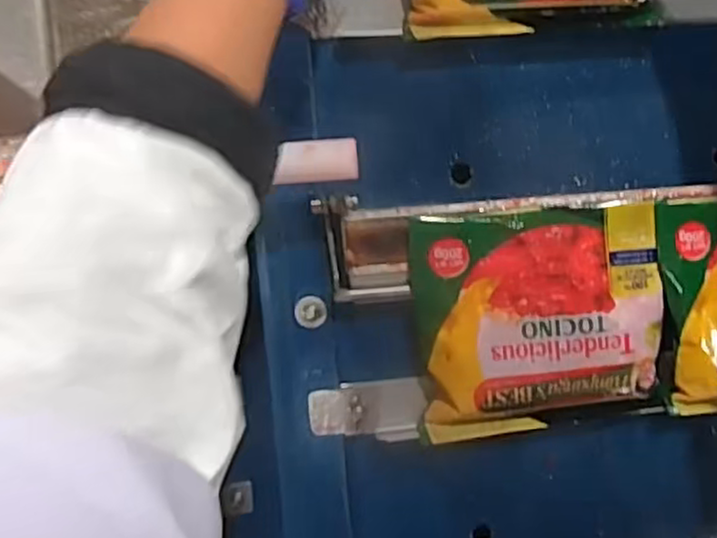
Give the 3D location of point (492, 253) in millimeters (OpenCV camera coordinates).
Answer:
(76, -9, 397)

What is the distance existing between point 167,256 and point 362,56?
0.205 meters

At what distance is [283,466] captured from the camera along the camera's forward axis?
1.498 feet

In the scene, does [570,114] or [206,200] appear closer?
[206,200]

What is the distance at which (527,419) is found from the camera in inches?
16.26

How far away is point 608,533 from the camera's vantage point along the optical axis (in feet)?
1.456

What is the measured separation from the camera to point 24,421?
22.9 cm

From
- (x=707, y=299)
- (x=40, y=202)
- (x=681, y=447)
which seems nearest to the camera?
(x=40, y=202)

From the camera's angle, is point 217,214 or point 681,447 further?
point 681,447

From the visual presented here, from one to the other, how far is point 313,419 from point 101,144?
0.230m

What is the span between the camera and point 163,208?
26.1 cm

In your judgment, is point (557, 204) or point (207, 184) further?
point (557, 204)

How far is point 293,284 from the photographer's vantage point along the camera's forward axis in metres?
0.435

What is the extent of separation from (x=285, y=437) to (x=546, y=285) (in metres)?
0.181

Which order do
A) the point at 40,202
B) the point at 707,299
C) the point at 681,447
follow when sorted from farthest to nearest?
the point at 681,447
the point at 707,299
the point at 40,202

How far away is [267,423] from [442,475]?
0.360 ft

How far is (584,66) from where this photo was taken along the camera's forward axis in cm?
40.2

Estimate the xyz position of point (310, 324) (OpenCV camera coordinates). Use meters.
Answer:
(-0.025, 0.032, 0.433)

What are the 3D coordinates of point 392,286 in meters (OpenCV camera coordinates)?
(0.021, 0.010, 0.414)

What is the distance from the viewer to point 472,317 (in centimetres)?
40.2

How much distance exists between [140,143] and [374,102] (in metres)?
0.184

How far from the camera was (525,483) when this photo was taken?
43.4cm

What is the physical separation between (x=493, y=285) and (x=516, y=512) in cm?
14.8
